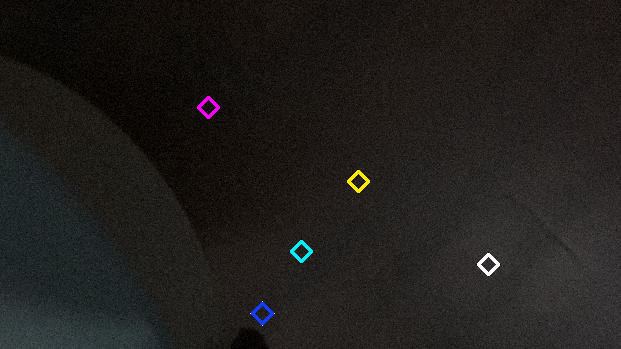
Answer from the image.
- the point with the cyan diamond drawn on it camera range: 0.127 meters
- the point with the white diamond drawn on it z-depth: 0.131 meters
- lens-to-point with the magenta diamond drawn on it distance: 0.117 meters
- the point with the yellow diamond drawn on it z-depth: 0.124 meters
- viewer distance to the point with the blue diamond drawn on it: 0.130 meters
